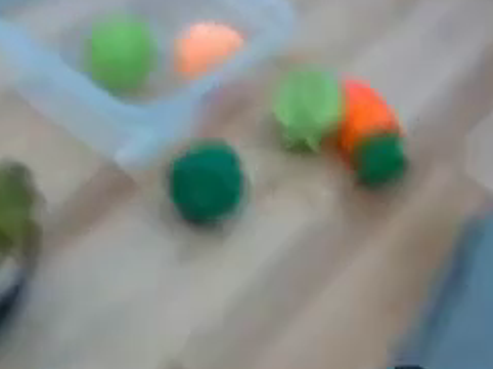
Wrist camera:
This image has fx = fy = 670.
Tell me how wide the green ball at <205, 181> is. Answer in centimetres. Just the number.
4.4
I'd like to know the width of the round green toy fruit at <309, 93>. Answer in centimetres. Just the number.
4.6
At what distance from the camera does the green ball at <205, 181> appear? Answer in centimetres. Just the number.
38.5
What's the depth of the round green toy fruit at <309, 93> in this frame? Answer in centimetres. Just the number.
44.4
